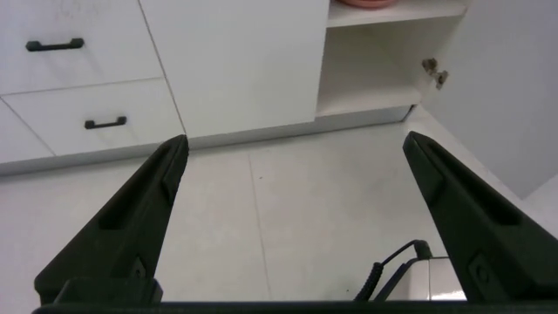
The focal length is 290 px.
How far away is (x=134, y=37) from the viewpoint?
0.567 meters

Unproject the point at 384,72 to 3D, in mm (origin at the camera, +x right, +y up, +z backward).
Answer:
(350, 296, -945)

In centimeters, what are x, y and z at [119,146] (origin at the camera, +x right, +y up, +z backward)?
(-43.6, 4.0, -77.5)

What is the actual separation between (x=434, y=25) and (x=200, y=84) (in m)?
0.654

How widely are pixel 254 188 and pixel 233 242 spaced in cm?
16.3

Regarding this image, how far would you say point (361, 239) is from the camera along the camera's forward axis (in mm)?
708

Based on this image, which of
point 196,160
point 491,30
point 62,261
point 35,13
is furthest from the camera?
point 196,160

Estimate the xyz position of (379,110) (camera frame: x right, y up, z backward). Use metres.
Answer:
(0.321, 0.164, -0.908)

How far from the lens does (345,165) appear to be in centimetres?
85.7

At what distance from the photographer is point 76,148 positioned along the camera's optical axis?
0.752 metres

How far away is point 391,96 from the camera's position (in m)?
0.868

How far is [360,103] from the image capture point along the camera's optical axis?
0.847 metres

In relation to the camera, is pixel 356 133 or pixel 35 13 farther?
pixel 356 133

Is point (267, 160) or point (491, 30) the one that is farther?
point (267, 160)

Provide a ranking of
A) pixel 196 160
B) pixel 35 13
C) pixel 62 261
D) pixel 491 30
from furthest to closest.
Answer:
1. pixel 196 160
2. pixel 491 30
3. pixel 35 13
4. pixel 62 261

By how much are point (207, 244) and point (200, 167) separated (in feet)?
0.818

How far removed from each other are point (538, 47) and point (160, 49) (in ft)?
2.514

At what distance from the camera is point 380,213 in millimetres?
754

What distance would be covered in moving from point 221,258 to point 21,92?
1.877 ft

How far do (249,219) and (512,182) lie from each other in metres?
0.659

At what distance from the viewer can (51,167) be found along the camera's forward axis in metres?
0.848

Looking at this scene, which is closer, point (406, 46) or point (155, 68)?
point (155, 68)

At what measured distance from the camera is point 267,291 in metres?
0.631
